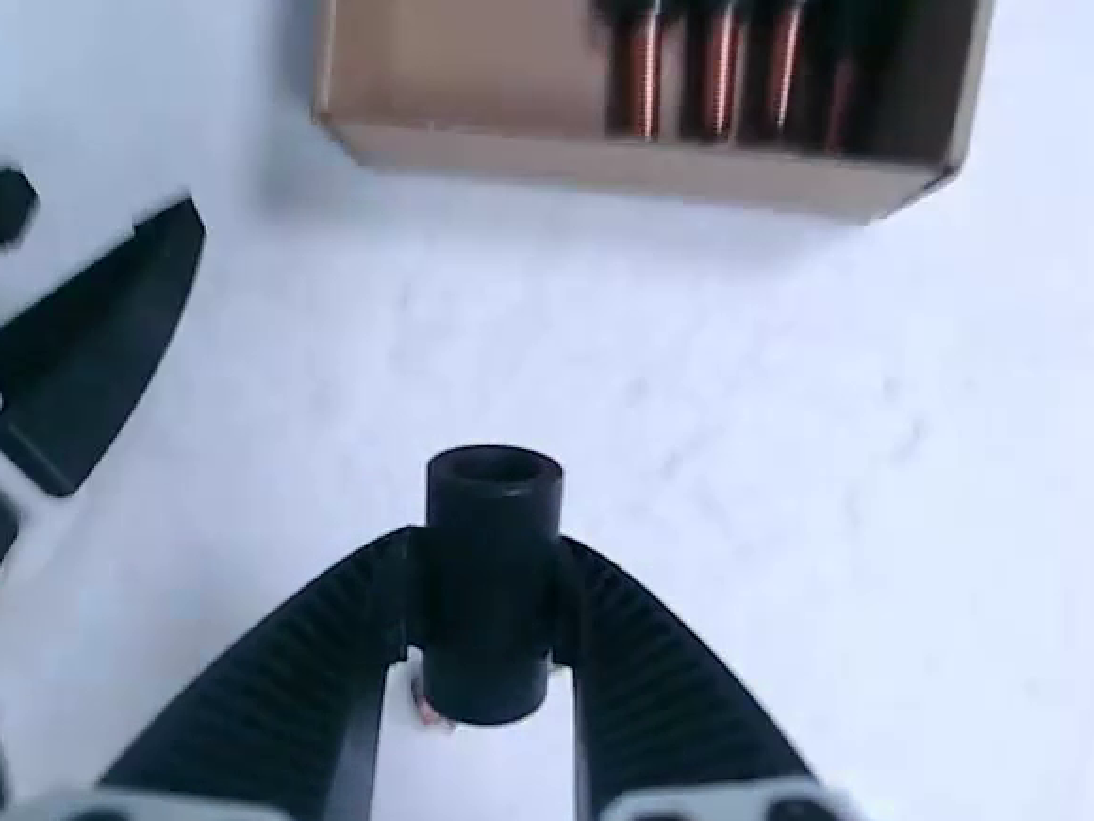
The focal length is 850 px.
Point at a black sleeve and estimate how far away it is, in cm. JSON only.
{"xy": [493, 601], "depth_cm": 12.8}
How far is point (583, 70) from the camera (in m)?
0.241
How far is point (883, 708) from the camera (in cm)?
25.6
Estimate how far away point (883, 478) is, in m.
0.247
